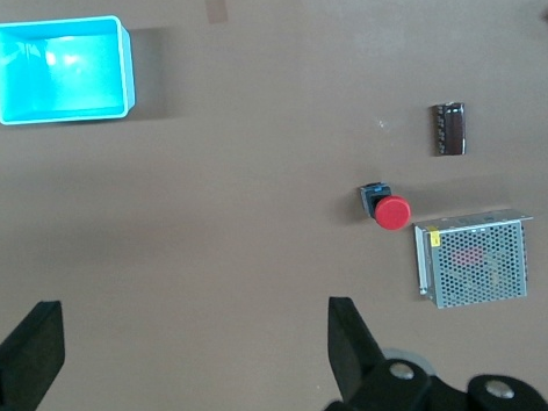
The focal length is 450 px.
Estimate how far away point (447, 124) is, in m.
0.529
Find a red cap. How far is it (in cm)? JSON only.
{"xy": [391, 210], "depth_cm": 49.0}
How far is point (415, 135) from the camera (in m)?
0.554
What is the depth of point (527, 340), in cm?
58.4
